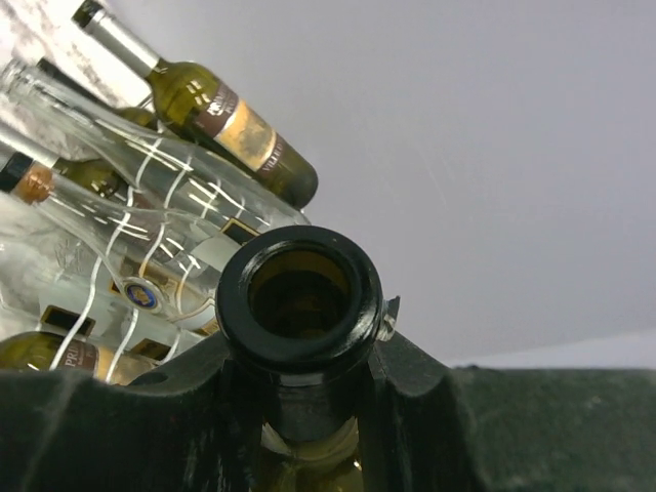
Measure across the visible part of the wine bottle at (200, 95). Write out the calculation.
Physical size: about 6.9 cm
Edges: (172, 130), (216, 77)
Size in the image = sqrt((216 - 172)^2 + (130 - 77)^2) = 69 px
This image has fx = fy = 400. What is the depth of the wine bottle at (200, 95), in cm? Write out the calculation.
Depth = focal length * physical size / size in the image = 400 * 6.9 / 69 = 40.0 cm
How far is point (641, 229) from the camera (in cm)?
45.4
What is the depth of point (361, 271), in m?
0.092
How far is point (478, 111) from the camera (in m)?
0.456
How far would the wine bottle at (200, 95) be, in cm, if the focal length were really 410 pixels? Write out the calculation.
Depth = focal length * physical size / size in the image = 410 * 6.9 / 69 = 41.0 cm
